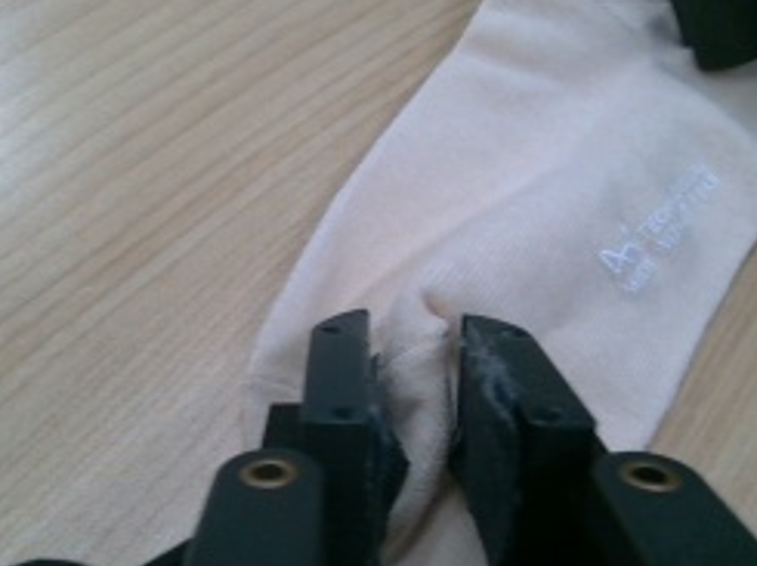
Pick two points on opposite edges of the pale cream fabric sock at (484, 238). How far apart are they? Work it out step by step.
Real span: about 6.7 cm
Opposite edges: (366, 159), (682, 370)
Span in pixels = sqrt((682 - 366)^2 + (370 - 159)^2) = 380 px
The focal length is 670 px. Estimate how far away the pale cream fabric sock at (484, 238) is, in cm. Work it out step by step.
Depth = focal length * real span / span in pixels = 670 * 6.7 / 380 = 11.8 cm
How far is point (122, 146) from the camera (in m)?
0.14
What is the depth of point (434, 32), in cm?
16.5
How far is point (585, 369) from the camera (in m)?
0.10
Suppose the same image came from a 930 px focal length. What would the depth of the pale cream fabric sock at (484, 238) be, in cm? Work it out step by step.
Depth = focal length * real span / span in pixels = 930 * 6.7 / 380 = 16.4 cm
